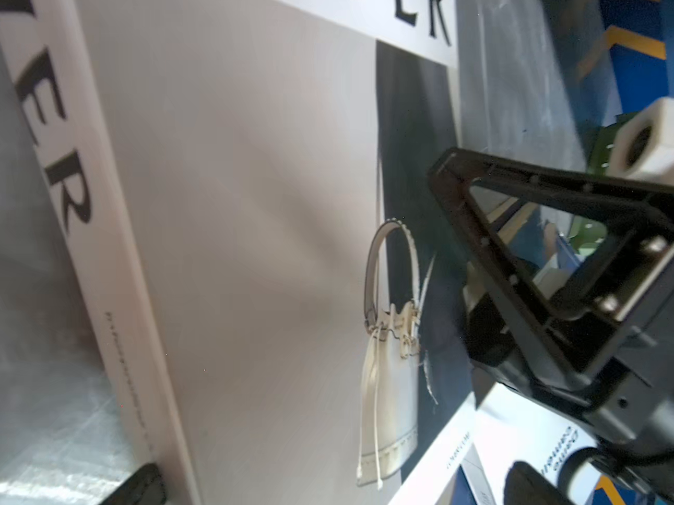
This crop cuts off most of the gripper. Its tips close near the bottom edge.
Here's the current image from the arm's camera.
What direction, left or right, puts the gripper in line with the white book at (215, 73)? Confirmed: left.
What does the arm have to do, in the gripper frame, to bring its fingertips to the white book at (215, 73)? It's 1.2 in left, 3.6 in up and 1.8 in forward.
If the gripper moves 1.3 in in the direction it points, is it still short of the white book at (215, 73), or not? Yes
